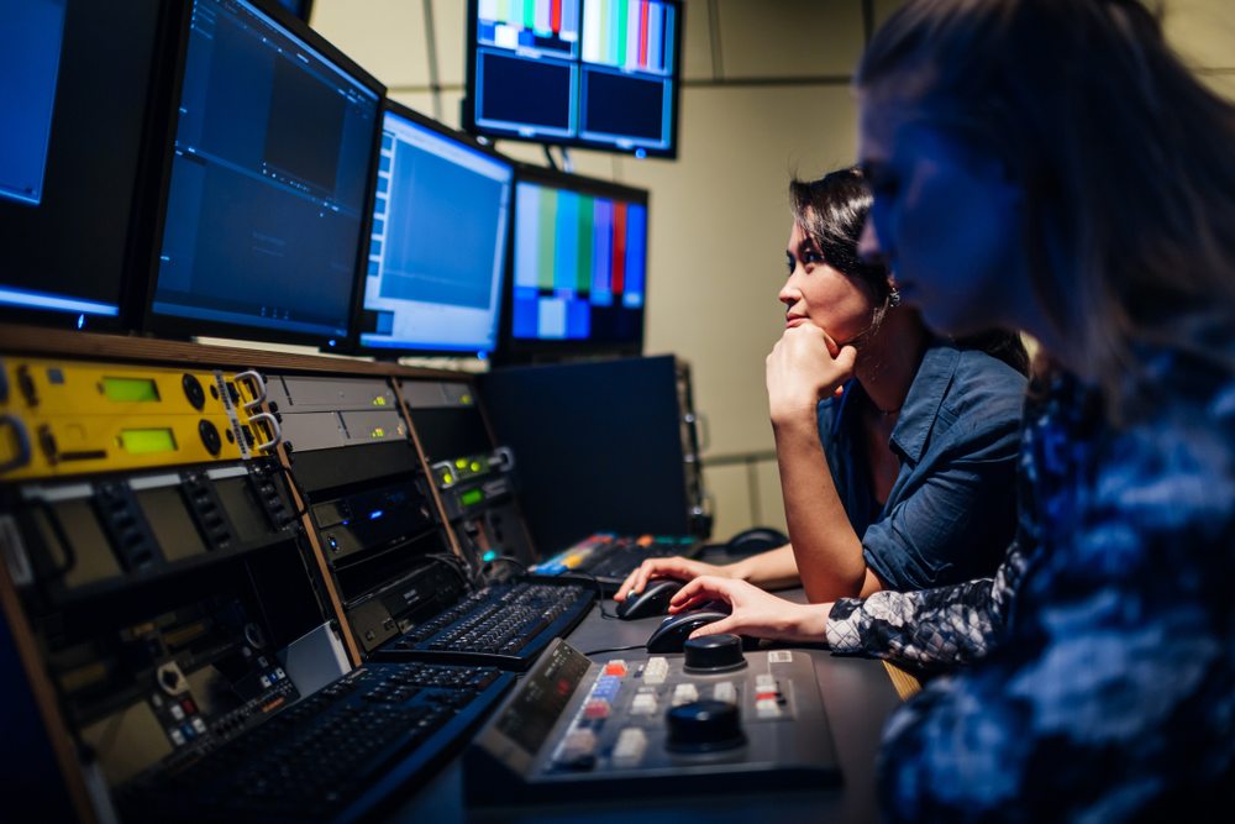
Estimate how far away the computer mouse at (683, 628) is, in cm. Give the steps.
Opposite edges: (650, 653), (718, 602)
Actual size ≈ 10.5 cm
Apparent size = √((718 - 650)² + (653 - 602)²) = 85 px
Focal length ≈ 870 px
Depth = focal length · actual size / apparent size = 870 · 10.5 / 85 = 107.5 cm
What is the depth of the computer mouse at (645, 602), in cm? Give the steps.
Opposite edges: (620, 619), (682, 583)
Actual size ≈ 10.6 cm
Apparent size = √((682 - 620)² + (619 - 583)²) = 72 px
Depth = focal length · actual size / apparent size = 870 · 10.6 / 72 = 128.1 cm
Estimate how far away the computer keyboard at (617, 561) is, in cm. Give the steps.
Opposite edges: (523, 575), (700, 544)
Actual size ≈ 33.2 cm
Apparent size = √((700 - 523)² + (575 - 544)²) = 180 px
Depth = focal length · actual size / apparent size = 870 · 33.2 / 180 = 160.5 cm
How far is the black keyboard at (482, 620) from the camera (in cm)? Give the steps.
Opposite edges: (371, 656), (594, 592)
Actual size ≈ 30.5 cm
Apparent size = √((594 - 371)² + (656 - 592)²) = 232 px
Depth = focal length · actual size / apparent size = 870 · 30.5 / 232 = 114.4 cm
